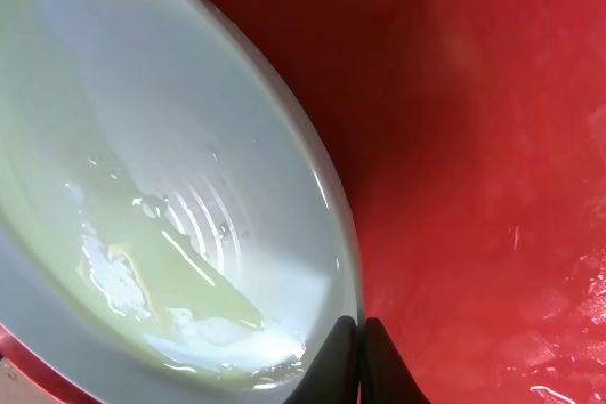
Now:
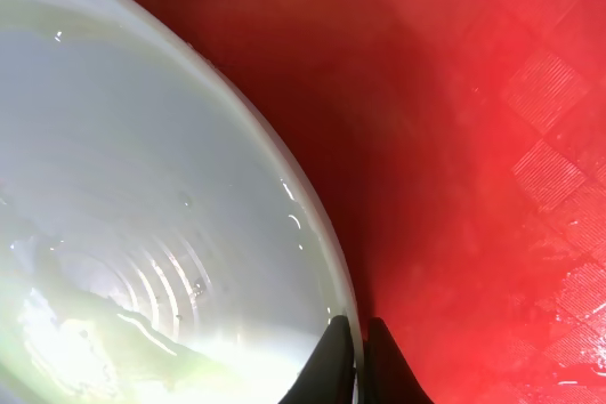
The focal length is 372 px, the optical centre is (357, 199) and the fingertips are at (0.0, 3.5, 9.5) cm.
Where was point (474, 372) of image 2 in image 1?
[505, 319]
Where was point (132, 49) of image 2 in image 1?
out of view
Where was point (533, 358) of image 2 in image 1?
[566, 312]
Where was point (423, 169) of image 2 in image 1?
[490, 112]
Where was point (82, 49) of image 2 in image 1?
out of view
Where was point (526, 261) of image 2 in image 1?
[580, 217]
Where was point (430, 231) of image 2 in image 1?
[486, 176]
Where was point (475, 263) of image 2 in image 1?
[527, 213]
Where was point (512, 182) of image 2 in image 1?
[583, 134]
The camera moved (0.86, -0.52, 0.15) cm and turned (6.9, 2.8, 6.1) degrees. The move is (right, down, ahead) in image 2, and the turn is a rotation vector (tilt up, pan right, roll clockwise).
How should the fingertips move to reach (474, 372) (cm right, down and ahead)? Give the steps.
In image 1: (505, 319)
Lens distortion: small
Corrected for the turn = (505, 319) rotated by (-6.9, -2.8, -6.1) degrees = (505, 351)
Shift in x = 505 - 474 = 31 px
Pixels from centre = 505 - 357 = 148 px
Depth = (focal length * move right - pixels from centre * move ahead) / shift = (372 * 0.86 - 148 * 0.15) / 31 = (319.92 - 22.2) / 31 = 297.72 / 31 = 9.6 cm
Right of the camera = (x - centre x) * depth / focal length = (474 - 357) * 9.6 / 372 = 3.0 cm
Down from the camera = (y - centre y) * depth / focal length = (372 - 199) * 9.6 / 372 = 4.5 cm
From the fingertips = (right, down, depth) - fingertips = (3.0, 4.5, 9.6) - (0.0, 3.5, 9.5) = (3.0, 1.0, 0.1) cm
Between the fingers? maybe
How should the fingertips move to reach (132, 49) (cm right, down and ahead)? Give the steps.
In image 1: out of view, so can't triangulate
Depth by eye ~ 9.0 cm
Right of the camera = (x - centre x) * depth / focal length = (132 - 357) * 9.0 / 372 = -5.4 cm
Down from the camera = (y - centre y) * depth / focal length = (49 - 199) * 9.0 / 372 = -3.6 cm
From the fingertips = (right, down, depth) - fingertips = (-5.4, -3.6, 9.0) - (0.0, 3.5, 9.5) = (-5.4, -7.1, -0.5) cm
Between the fingers? no
